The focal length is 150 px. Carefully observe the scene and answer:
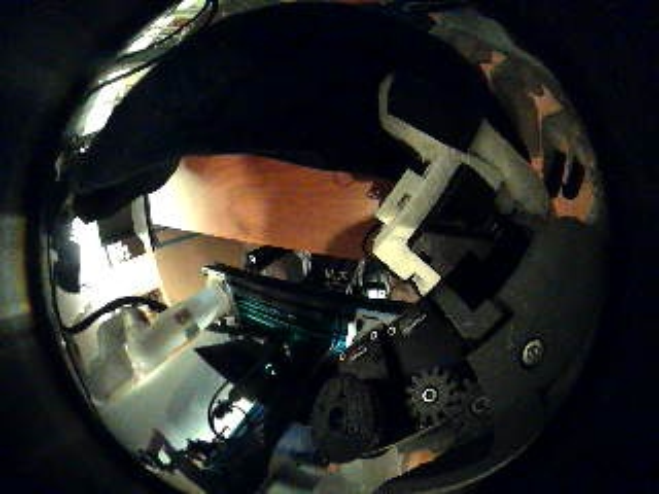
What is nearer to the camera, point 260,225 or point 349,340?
point 260,225

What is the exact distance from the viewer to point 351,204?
6.28 inches

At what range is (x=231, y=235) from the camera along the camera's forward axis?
9.63 inches

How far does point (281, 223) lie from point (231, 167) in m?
0.128

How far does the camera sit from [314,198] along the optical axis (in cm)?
17.3

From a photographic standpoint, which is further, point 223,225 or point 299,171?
point 223,225

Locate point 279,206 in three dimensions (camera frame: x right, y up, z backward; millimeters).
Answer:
(-58, 47, -193)

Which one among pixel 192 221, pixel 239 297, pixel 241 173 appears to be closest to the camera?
pixel 241 173

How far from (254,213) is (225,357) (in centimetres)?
41.3

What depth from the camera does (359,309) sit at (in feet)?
0.823

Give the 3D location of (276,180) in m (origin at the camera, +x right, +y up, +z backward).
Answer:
(-0.060, 0.080, -0.184)

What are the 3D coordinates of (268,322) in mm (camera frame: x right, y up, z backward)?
(-143, -205, -362)

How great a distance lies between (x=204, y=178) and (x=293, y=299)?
11.82 inches

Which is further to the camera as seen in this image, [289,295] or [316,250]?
[289,295]

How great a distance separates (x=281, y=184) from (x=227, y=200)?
11.5 centimetres

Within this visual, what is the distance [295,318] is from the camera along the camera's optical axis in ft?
1.046

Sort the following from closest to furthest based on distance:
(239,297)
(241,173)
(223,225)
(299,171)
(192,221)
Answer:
(299,171), (241,173), (223,225), (192,221), (239,297)

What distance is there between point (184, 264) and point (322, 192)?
2.985m

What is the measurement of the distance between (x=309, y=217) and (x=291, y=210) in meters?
0.026

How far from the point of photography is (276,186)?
0.186m

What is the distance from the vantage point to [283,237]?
20.4 cm

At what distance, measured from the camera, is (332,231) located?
17.5 centimetres

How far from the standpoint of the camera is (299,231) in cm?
19.1
